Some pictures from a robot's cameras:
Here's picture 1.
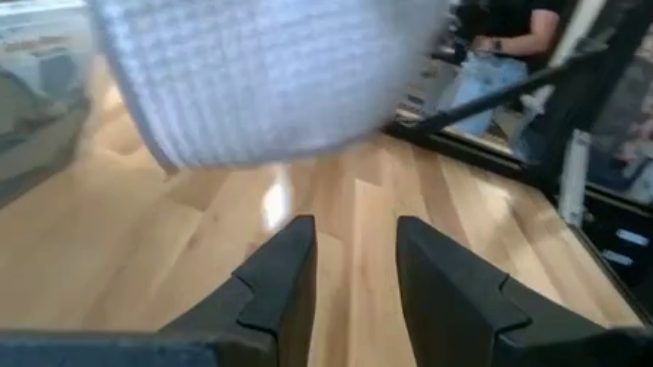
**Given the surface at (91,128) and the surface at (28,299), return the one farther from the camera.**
the surface at (91,128)

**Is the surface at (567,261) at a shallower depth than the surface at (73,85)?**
no

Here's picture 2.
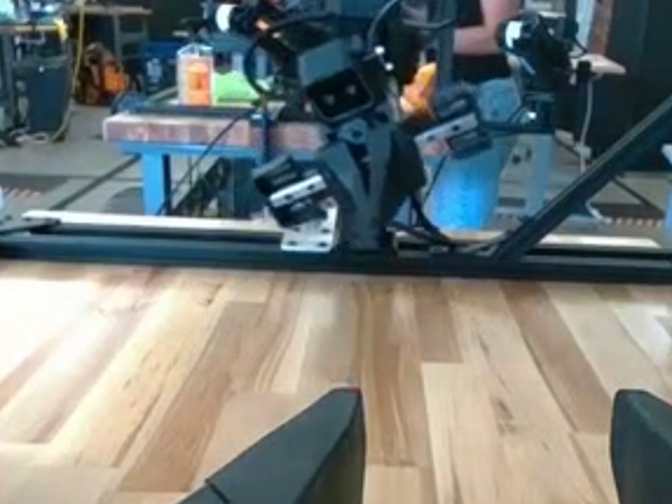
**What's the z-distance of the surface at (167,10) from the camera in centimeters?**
482.4 centimeters

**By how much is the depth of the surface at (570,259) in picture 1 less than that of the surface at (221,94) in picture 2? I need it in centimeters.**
137.2 centimeters

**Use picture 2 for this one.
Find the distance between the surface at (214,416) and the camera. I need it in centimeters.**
48.5 centimeters

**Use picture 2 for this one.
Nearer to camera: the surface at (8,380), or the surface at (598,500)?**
the surface at (598,500)

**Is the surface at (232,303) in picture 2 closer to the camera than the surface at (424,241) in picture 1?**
no

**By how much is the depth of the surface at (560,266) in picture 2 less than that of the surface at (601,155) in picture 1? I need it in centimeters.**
193.4 centimeters

